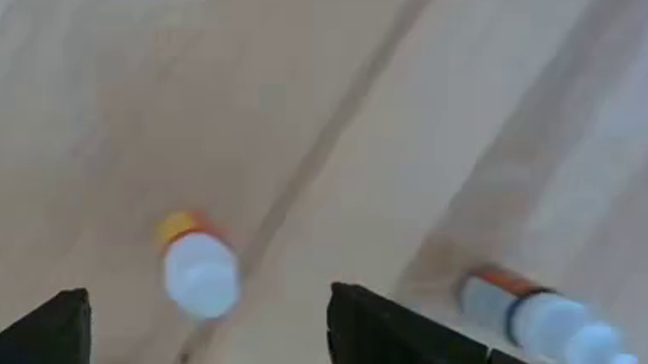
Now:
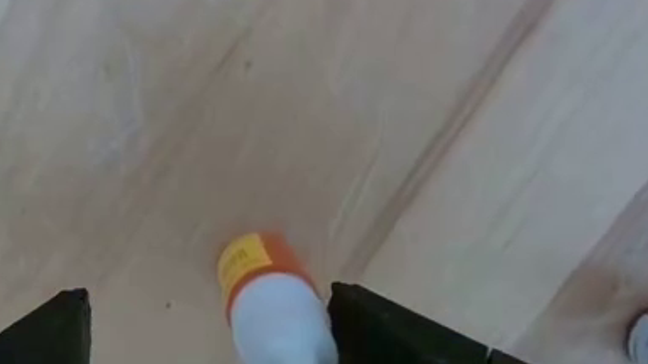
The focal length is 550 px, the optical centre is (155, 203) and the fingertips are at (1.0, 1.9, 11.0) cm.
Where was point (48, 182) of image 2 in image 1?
[21, 169]
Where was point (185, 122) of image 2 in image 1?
[131, 123]
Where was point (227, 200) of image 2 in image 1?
[163, 185]
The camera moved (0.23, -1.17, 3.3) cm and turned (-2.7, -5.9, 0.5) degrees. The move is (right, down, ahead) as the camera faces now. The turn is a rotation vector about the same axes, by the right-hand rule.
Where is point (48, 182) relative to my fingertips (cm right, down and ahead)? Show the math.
In image 1: (21, 169)
Lens distortion: small
Corrected for the turn = (21, 169) rotated by (2.7, 5.9, -0.5) degrees = (79, 145)
Shift in y = 145 - 182 = -37 px
Pixels from centre = 145 - 203 = -58 px
Depth = (focal length * move down - pixels from centre * move ahead) / shift = (550 * (-1.17) - (-58) * 3.3) / (-37) = (-643.5 - (-191.4)) / (-37) = -452.1 / (-37) = 12.2 cm
Right of the camera = (x - centre x) * depth / focal length = (48 - 155) * 12.2 / 550 = -2.4 cm
Down from the camera = (y - centre y) * depth / focal length = (182 - 203) * 12.2 / 550 = -0.5 cm
Offset = (right, down, depth) - fingertips = (-2.4, -0.5, 12.2) - (1.0, 1.9, 11.0) = (-3.4, -2.4, 1.2) cm
Between the fingers? no
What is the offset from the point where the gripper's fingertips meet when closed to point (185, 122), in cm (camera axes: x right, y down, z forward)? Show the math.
In image 1: (131, 123)
Lens distortion: small
Corrected for the turn = (131, 123) rotated by (2.7, 5.9, -0.5) degrees = (187, 96)
Shift in y = 96 - 122 = -26 px
Pixels from centre = 96 - 203 = -107 px
Depth = (focal length * move down - pixels from centre * move ahead) / shift = (550 * (-1.17) - (-107) * 3.3) / (-26) = (-643.5 - (-353.1)) / (-26) = -290.4 / (-26) = 11.2 cm
Right of the camera = (x - centre x) * depth / focal length = (185 - 155) * 11.2 / 550 = 0.6 cm
Down from the camera = (y - centre y) * depth / focal length = (122 - 203) * 11.2 / 550 = -1.6 cm
Offset = (right, down, depth) - fingertips = (0.6, -1.6, 11.2) - (1.0, 1.9, 11.0) = (-0.4, -3.5, 0.2) cm
Between the fingers? no
